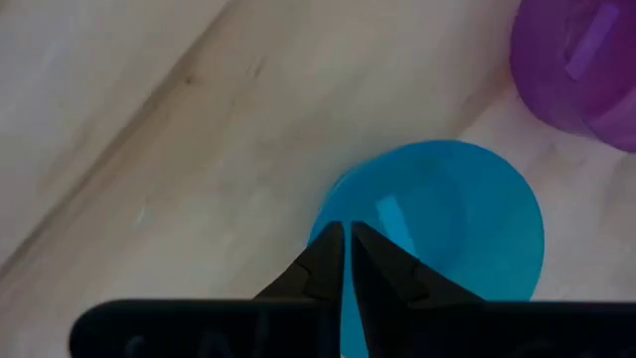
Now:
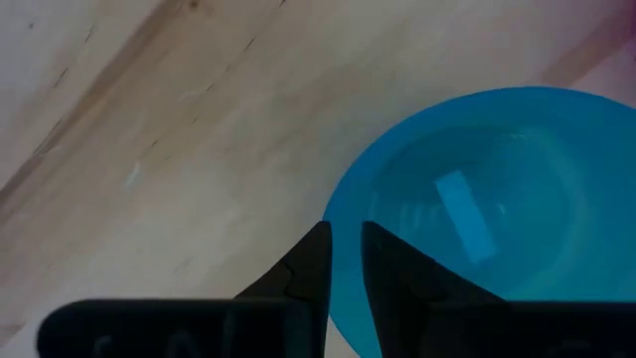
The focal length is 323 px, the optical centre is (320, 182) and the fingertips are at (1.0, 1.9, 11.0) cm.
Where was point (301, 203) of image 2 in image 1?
[283, 228]
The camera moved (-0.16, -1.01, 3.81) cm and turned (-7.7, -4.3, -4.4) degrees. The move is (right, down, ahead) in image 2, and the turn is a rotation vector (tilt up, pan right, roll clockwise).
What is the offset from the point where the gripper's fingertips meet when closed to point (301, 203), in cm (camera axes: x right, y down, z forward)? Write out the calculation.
In image 1: (283, 228)
Lens distortion: small
Corrected for the turn = (283, 228) rotated by (7.7, 4.3, 4.4) degrees = (306, 182)
Parallax in y = 182 - 203 = -21 px
Pixels from centre = 182 - 182 = 0 px
Depth = (focal length · move down - pixels from centre · move ahead) / parallax = (323 · (-1.01) - 0 · 3.81) / (-21) = (-326.23 - 0) / (-21) = -326.23 / (-21) = 15.5 cm
Right of the camera = (x - centre x) · depth / focal length = (301 - 320) · 15.5 / 323 = -0.9 cm
Down from the camera = (y - centre y) · depth / focal length = (203 - 182) · 15.5 / 323 = 1.0 cm
From the fingertips = (right, down, depth) - fingertips = (-0.9, 1.0, 15.5) - (1.0, 1.9, 11.0) = (-1.9, -0.9, 4.5) cm
Between the fingers? no
